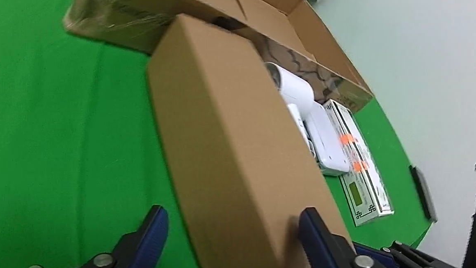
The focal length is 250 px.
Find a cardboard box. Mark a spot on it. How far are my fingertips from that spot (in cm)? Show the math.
Where the fingertips would meet: at (233, 208), depth ≈ 13.1 cm
Cardboard box: at (243, 171), depth ≈ 12.7 cm
Ahead = object depth − fingertip depth = 12.7 − 13.1 = -0.4 cm
Right of the fingertips ≈ 0.5 cm
Down from the fingertips ≈ -2.1 cm
Total distance = √(ahead² + right² + down²) = √((-0.4)² + 0.5² + (-2.1)²) = 2.2 cm
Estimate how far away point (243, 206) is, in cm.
12.4
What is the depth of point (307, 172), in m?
0.157
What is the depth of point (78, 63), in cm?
16.9
